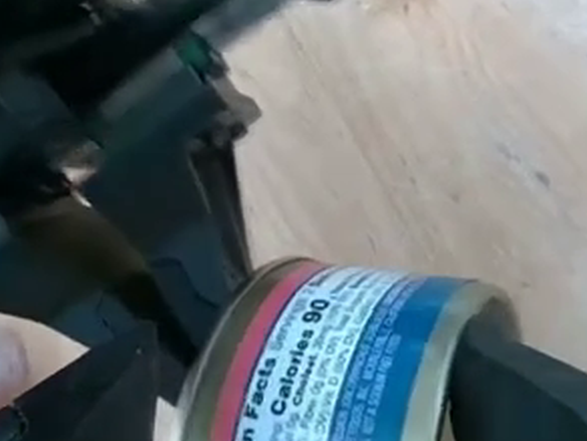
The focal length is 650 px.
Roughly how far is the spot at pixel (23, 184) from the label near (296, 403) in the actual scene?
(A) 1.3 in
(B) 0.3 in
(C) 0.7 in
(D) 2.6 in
(D)
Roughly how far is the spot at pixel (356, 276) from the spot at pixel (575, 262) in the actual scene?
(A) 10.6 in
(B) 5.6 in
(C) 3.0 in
(C)
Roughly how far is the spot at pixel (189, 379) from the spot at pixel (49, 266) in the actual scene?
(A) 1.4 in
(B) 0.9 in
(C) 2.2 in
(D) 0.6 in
(A)
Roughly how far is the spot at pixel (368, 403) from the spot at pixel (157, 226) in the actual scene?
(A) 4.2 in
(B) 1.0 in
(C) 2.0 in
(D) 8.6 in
(C)
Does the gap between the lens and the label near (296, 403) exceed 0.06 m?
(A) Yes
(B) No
(A)
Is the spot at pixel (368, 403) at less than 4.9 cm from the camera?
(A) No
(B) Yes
(A)
